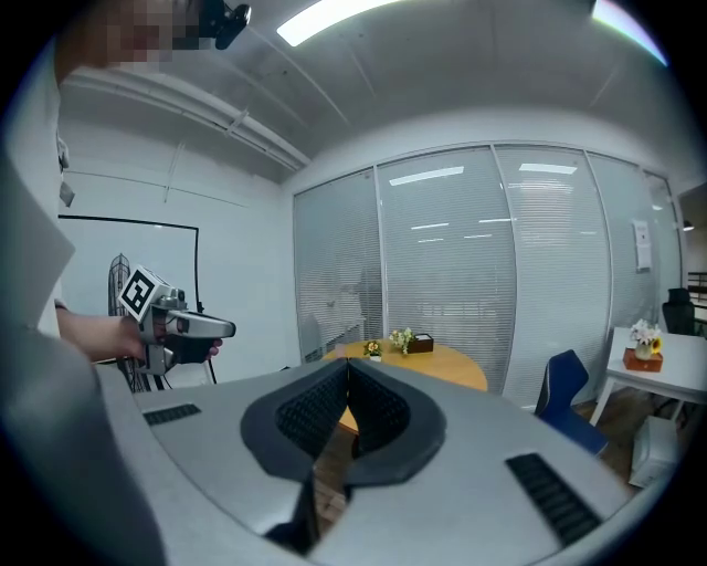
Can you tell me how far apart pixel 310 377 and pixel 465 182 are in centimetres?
166.8

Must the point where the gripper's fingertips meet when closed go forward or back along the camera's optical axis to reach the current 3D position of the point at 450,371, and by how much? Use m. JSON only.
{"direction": "forward", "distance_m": 0.687}

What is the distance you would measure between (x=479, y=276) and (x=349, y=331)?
127.7cm

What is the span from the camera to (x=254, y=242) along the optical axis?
5.654 feet

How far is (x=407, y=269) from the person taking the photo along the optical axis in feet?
4.56

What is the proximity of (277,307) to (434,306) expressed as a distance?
1706mm

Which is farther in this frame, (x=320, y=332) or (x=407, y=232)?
(x=320, y=332)

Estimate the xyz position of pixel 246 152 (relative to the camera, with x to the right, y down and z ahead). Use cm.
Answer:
(-130.1, -158.9, 157.8)

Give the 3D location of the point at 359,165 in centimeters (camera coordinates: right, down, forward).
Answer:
(8.7, -119.8, 155.3)

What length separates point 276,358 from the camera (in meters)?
1.82

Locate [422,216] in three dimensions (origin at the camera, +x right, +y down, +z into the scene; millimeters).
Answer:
(606, -540, 1310)

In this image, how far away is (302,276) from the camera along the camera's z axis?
1.93 m

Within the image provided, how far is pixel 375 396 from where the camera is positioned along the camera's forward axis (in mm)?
80

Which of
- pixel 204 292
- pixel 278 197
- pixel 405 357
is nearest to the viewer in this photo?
pixel 405 357

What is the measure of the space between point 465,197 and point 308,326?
2050 millimetres

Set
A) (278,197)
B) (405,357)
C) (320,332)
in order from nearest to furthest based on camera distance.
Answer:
1. (405,357)
2. (320,332)
3. (278,197)

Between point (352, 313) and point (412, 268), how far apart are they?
2.349 ft

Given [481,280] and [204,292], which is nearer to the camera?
[481,280]

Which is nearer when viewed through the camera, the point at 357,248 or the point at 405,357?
the point at 405,357

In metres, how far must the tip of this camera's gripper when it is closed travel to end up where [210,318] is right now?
0.23

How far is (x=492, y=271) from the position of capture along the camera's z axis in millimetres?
1072

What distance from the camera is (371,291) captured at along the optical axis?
60.74 inches

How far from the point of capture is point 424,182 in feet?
4.20

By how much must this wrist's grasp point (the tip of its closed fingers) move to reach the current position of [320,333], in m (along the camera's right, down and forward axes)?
(-0.338, 0.557, 1.718)

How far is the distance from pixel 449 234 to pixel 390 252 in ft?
1.69

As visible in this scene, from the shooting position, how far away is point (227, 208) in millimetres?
1440

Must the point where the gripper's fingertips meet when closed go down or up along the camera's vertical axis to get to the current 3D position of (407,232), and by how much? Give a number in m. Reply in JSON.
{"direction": "up", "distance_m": 0.458}
